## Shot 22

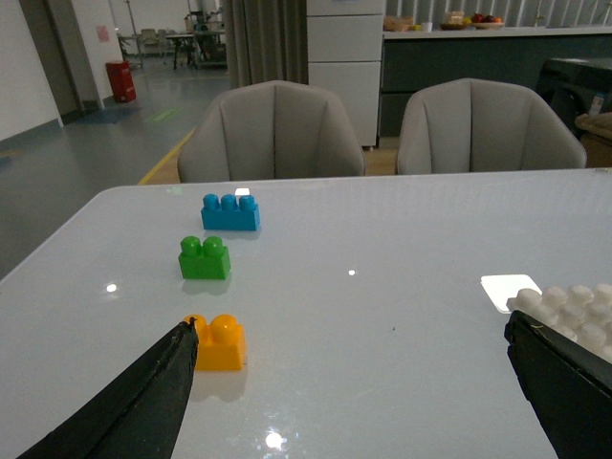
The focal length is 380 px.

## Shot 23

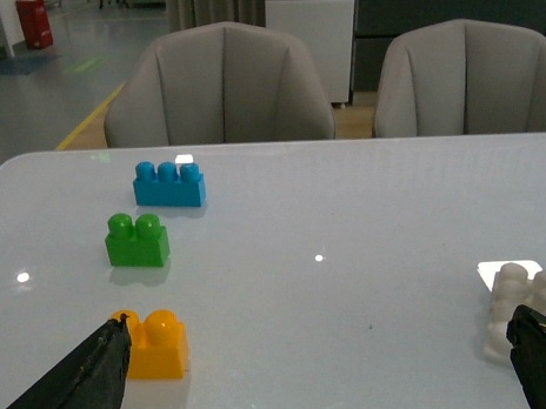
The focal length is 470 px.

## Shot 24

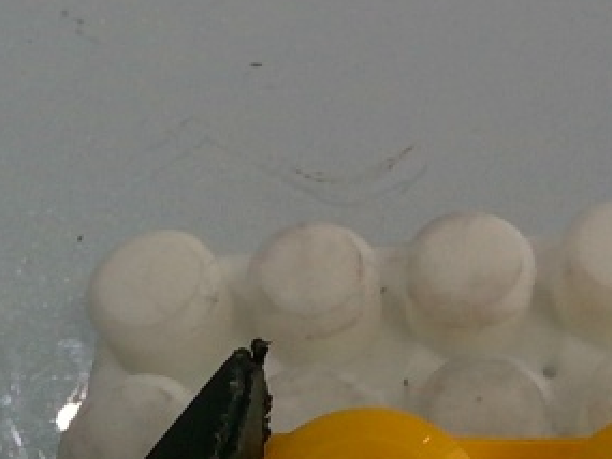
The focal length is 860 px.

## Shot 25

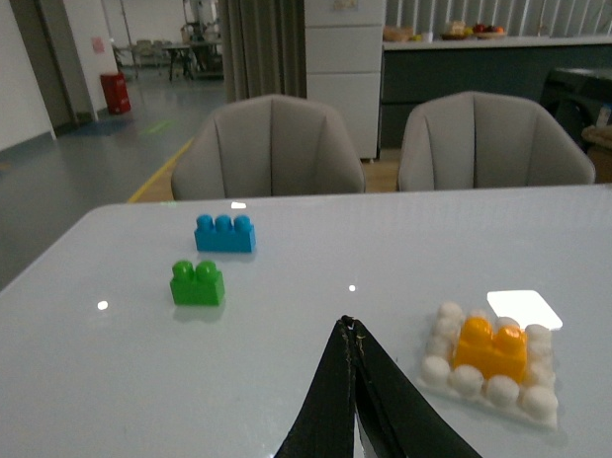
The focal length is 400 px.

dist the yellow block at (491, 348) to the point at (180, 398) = 32.1 cm
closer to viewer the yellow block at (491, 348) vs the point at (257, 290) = the yellow block at (491, 348)
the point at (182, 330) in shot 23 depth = 39.6 cm
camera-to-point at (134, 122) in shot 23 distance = 97.5 cm
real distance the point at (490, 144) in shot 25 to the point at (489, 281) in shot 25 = 56.0 cm
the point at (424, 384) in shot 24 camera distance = 15.7 cm
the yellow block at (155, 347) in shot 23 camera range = 37.9 cm
